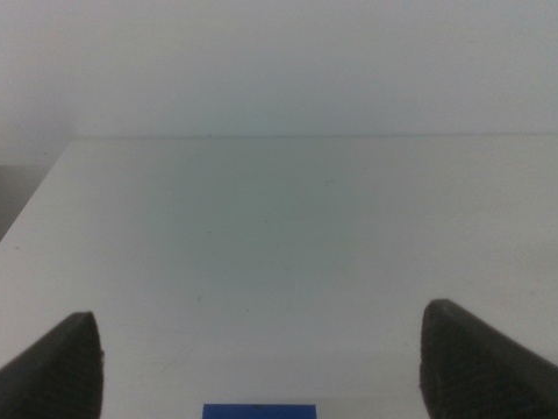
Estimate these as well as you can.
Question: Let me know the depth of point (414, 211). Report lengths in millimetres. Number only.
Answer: 493

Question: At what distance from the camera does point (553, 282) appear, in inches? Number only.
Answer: 16

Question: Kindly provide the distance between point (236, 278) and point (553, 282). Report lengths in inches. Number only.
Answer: 9

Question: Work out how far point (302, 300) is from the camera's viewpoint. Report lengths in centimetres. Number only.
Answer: 38

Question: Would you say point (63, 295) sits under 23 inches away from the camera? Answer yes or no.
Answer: Yes.

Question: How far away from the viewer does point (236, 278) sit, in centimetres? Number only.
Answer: 40

